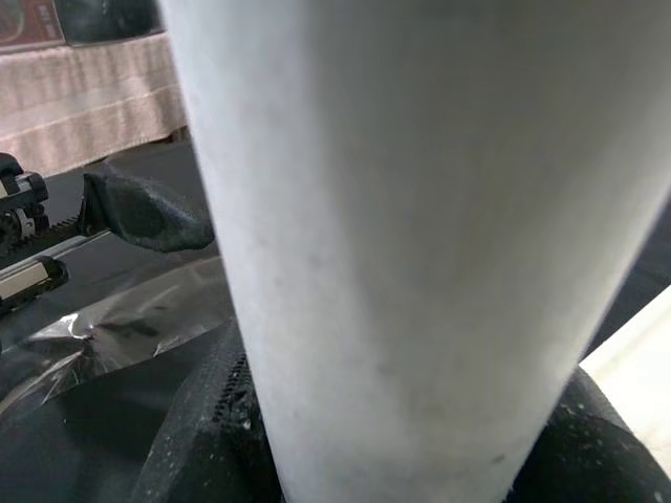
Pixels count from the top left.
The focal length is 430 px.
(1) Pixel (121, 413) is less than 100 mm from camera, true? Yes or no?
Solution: no
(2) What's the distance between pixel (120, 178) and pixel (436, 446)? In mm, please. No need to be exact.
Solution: 180 mm
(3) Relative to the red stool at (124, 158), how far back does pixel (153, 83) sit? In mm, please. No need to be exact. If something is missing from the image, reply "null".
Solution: null
